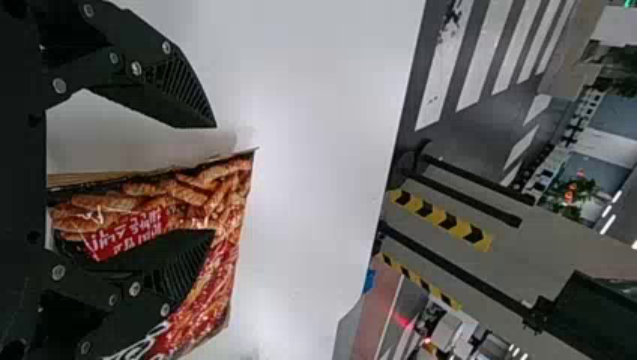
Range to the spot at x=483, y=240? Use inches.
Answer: Close to 85.2 inches.
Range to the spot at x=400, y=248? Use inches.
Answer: Close to 106.9 inches.
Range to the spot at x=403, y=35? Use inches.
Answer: Close to 17.1 inches.
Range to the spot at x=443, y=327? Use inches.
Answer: Close to 242.9 inches.
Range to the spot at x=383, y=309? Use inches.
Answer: Close to 163.0 inches.
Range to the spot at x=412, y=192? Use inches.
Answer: Close to 102.2 inches.
